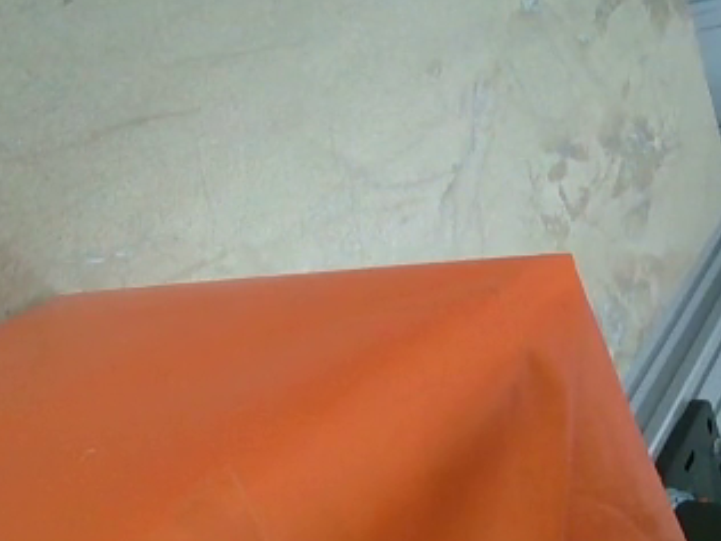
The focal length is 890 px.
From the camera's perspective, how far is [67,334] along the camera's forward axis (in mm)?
179

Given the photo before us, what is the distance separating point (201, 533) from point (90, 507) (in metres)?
0.015

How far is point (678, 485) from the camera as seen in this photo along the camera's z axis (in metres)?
0.491

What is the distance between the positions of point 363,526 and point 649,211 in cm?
43.5

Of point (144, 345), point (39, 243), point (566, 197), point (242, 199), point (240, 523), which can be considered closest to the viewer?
point (240, 523)

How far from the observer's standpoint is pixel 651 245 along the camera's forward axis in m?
0.497

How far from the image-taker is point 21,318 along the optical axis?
0.216 metres

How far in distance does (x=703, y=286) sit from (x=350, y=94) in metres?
0.332

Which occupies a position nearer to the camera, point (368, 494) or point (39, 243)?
point (368, 494)

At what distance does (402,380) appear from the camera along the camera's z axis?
0.107 m

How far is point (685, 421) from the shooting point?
0.507m

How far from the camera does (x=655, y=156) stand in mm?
506

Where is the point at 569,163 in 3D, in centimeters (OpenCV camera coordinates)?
(10.1, -5.1, 43.2)

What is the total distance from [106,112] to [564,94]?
0.829 feet

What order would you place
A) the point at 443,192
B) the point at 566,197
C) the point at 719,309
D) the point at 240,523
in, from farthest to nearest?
the point at 719,309, the point at 566,197, the point at 443,192, the point at 240,523

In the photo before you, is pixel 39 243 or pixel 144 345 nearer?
pixel 144 345

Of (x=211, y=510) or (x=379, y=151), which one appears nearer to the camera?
(x=211, y=510)

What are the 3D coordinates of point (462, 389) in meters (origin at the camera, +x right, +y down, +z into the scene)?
(0.013, 0.015, 0.111)

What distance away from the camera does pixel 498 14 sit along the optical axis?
393 millimetres

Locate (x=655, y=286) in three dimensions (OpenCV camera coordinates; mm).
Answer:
(167, 9, 501)

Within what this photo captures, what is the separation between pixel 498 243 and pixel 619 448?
0.259 metres

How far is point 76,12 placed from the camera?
243 mm

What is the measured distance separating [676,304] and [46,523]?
1.573ft
